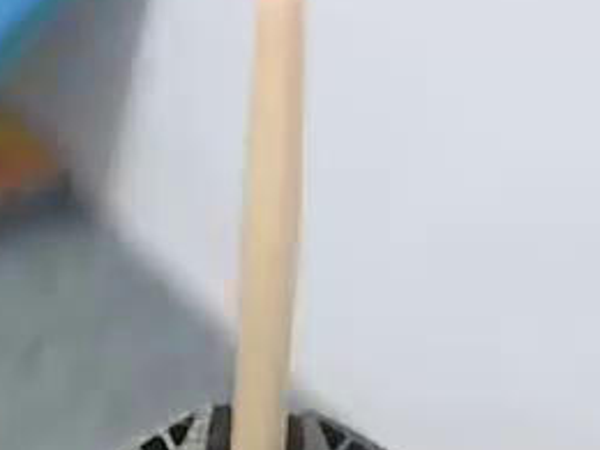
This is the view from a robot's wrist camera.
<question>Let me know the depth of point (363,340). Report lengths in centimeters. Number only.</question>
<answer>51.5</answer>
<question>Estimate the distance from the camera to point (31,162). Report lengths in centimeters. Number only.</question>
<answer>62.2</answer>
<question>Compare the depth of point (24,301) and point (409,192). Which is farther?</question>
<answer>point (24,301)</answer>
<question>Given point (148,21) and point (483,56), return the one closer to the camera.</question>
<answer>point (483,56)</answer>
